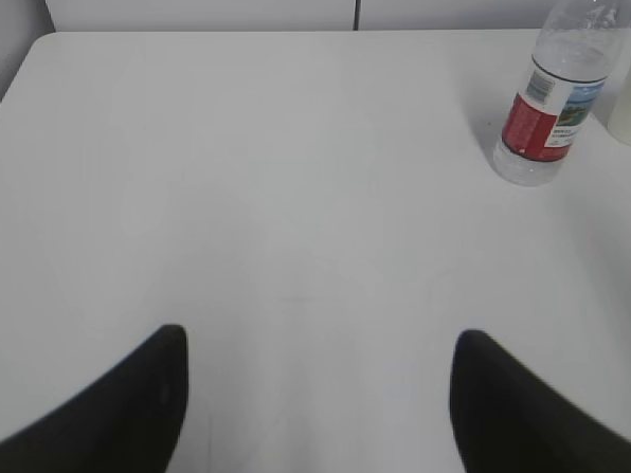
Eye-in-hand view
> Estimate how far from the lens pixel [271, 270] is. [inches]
16.9 inches
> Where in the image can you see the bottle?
[554, 94]
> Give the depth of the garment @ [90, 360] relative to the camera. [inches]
No garment in view, so I can't say.
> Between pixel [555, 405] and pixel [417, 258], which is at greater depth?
pixel [417, 258]
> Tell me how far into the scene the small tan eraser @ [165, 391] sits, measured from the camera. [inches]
I can't find the small tan eraser in this picture.
